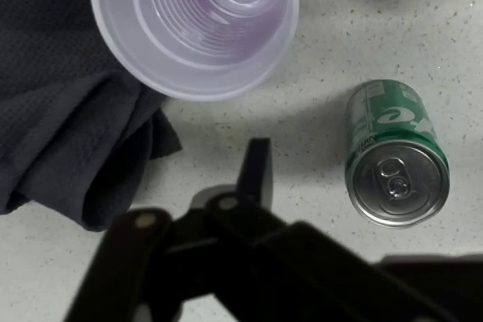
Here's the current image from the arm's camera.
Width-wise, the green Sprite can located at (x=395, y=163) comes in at 5 cm.
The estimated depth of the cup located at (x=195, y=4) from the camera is 27 cm.
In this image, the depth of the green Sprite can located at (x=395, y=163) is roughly 25 cm.
